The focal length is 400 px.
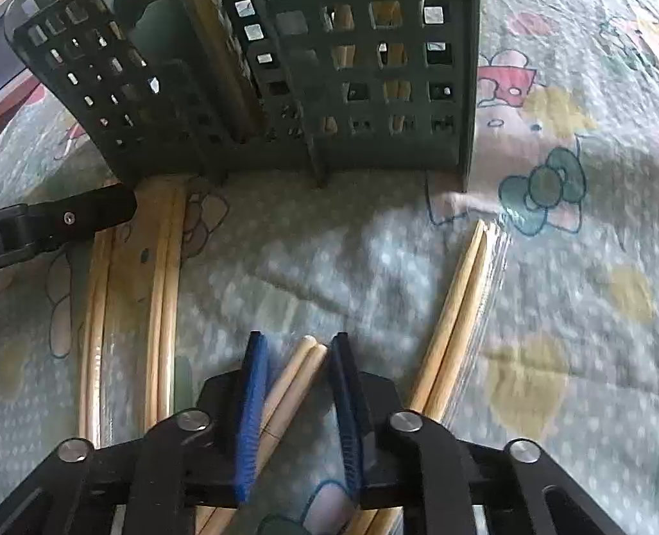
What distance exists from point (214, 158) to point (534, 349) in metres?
0.15

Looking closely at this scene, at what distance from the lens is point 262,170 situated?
170 mm

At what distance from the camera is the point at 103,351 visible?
5.50 inches

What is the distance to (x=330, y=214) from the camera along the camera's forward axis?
0.15 meters

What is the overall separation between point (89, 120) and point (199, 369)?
125 mm

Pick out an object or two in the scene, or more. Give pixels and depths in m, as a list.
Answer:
- cartoon-print tablecloth (623,187): 0.123 m
- green rack (366,40): 0.103 m

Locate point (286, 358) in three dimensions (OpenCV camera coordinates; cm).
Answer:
(-1.4, 3.0, 12.6)

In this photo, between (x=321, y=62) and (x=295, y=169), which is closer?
(x=321, y=62)

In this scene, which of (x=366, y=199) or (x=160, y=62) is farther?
(x=366, y=199)

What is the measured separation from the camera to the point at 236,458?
72 millimetres

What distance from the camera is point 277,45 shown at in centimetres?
10.7

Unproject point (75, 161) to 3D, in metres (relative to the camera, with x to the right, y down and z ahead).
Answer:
(-0.166, -0.068, 0.213)

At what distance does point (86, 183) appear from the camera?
19.7cm

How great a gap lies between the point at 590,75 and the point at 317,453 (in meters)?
0.22

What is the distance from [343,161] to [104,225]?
0.11m

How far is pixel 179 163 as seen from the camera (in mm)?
173

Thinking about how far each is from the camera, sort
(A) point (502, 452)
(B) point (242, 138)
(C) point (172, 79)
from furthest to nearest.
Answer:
(B) point (242, 138) → (C) point (172, 79) → (A) point (502, 452)

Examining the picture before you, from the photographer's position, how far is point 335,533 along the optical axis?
0.10 m
